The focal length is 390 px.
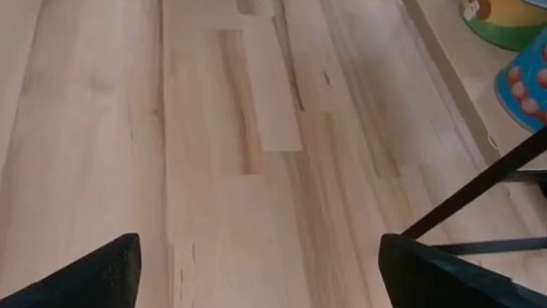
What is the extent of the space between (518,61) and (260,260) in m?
0.223

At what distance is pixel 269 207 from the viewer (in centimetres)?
34.7

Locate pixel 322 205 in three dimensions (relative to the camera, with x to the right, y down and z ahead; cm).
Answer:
(4.3, 4.8, 36.2)

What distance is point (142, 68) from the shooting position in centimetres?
40.5

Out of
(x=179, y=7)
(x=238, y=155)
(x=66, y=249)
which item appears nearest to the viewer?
(x=66, y=249)

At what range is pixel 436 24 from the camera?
300mm

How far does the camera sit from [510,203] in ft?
1.366

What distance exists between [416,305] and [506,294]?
2.4cm

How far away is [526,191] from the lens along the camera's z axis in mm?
431

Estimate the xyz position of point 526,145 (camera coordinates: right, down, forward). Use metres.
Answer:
(0.130, -0.004, 0.216)

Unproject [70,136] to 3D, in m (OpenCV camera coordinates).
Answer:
(-0.187, -0.017, 0.340)

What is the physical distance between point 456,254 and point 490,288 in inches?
12.74

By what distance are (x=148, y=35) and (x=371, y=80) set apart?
262 mm

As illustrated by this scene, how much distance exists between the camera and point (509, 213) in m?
0.408

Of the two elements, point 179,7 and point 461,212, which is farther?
point 179,7

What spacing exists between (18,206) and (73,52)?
0.184m

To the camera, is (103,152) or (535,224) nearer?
(103,152)

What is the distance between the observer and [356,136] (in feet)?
1.380

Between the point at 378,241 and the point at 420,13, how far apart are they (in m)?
0.188

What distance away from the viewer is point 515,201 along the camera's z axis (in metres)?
0.419

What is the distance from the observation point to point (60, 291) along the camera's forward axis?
2.53 inches

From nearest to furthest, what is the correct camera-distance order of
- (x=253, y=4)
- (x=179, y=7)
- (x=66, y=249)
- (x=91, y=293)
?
(x=91, y=293) < (x=66, y=249) < (x=179, y=7) < (x=253, y=4)

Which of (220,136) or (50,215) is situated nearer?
(50,215)
